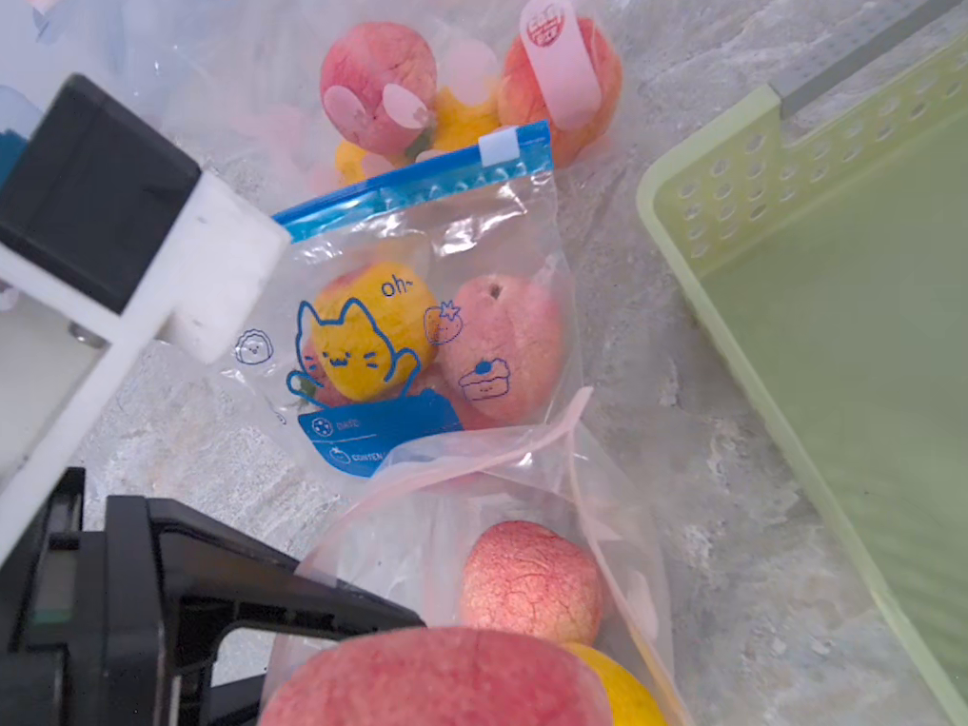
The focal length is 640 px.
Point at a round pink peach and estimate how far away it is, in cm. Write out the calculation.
Position in the image: (527, 578)
Opposite edges: (465, 568), (602, 592)
Size in pixels = √((602 − 465)² + (592 − 568)²) = 139 px
Actual size ≈ 6.2 cm
Distance = focal length × actual size / size in pixels = 640 × 6.2 / 139 = 28.5 cm
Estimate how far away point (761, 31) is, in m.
0.36
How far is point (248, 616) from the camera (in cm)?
14.4
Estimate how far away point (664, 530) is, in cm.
31.8
